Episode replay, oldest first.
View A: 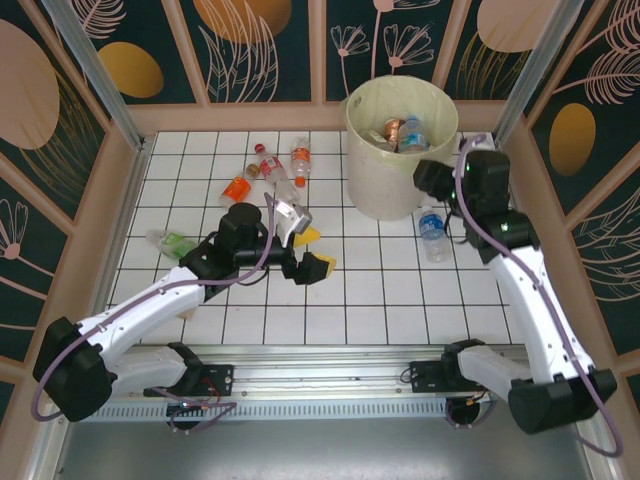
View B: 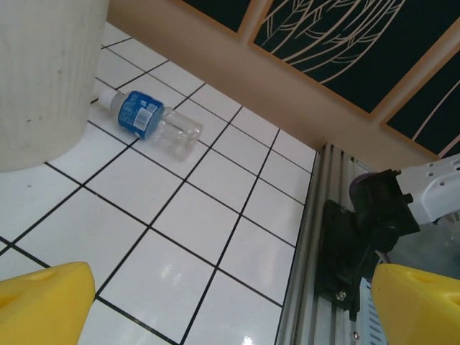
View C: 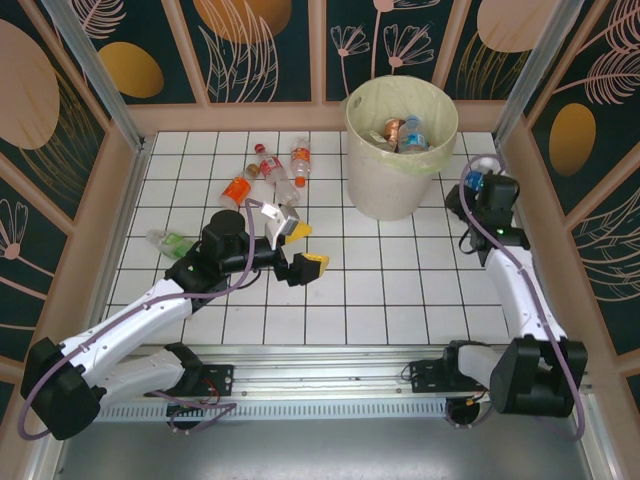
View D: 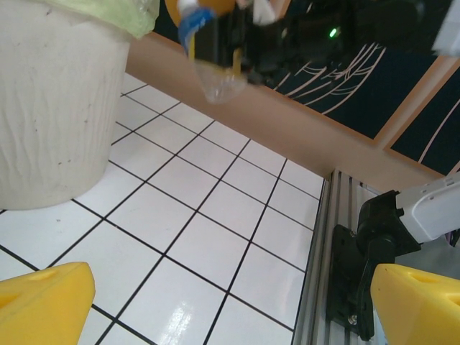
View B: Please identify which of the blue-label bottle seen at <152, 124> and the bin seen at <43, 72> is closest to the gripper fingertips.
the bin
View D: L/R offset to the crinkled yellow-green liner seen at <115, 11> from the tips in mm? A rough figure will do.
107 mm to the left
